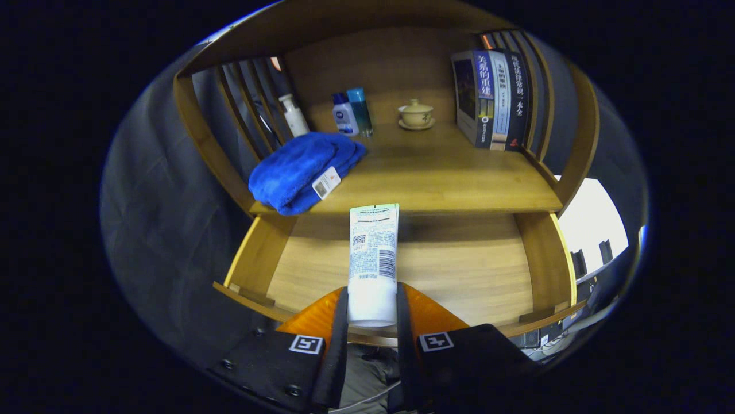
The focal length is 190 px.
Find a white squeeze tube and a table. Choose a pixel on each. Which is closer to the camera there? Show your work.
White squeeze tube: pixel (373, 264), depth ≈ 13.7 cm
Table: pixel (448, 172), depth ≈ 28.3 cm
Compare the depths: 13.7 < 28.3
Answer: white squeeze tube
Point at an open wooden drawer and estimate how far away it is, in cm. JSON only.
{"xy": [459, 270], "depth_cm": 29.0}
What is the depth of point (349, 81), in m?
0.387
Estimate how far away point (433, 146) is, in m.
0.352
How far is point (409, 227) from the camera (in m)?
0.370
